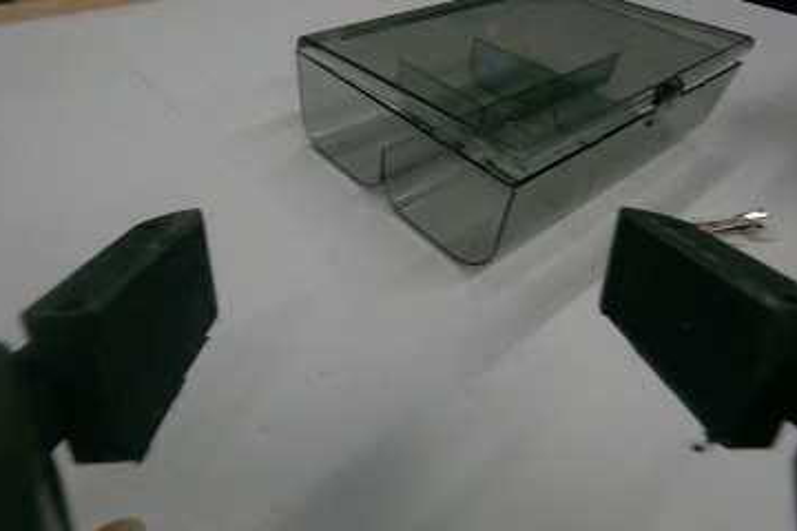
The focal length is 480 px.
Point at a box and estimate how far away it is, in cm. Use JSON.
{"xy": [552, 116], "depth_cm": 26.5}
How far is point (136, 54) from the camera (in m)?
0.291
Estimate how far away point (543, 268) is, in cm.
19.0
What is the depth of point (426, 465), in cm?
13.4
